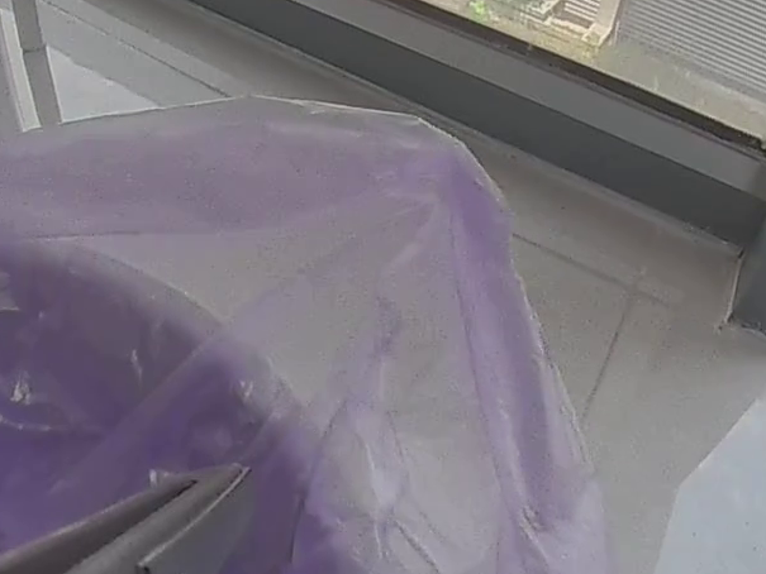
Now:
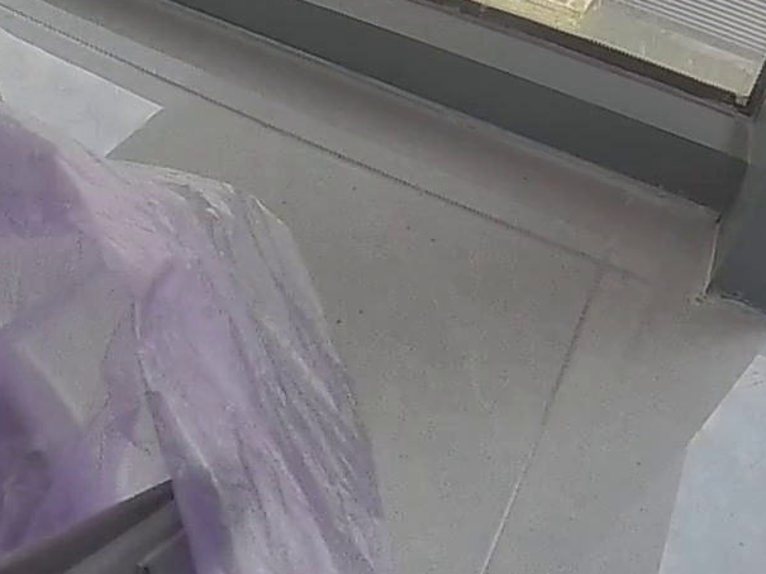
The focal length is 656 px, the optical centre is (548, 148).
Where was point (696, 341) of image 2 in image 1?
[716, 366]
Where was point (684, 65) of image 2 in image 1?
[703, 105]
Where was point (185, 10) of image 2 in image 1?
[211, 24]
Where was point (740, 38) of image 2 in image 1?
[756, 82]
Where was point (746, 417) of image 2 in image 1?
[756, 446]
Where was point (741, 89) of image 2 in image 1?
[762, 132]
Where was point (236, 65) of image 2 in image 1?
[261, 81]
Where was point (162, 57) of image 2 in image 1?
[188, 70]
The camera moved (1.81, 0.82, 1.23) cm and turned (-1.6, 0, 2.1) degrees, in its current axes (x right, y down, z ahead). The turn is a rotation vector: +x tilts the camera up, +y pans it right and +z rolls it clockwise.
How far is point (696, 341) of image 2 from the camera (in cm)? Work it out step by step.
Same point in image 1: (716, 366)
Lens distortion: too large to triangulate
Depth by eye ≈ 44.1 cm
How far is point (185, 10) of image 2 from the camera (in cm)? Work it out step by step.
Same point in image 1: (211, 24)
Lens distortion: too large to triangulate
Depth by eye ≈ 62.0 cm
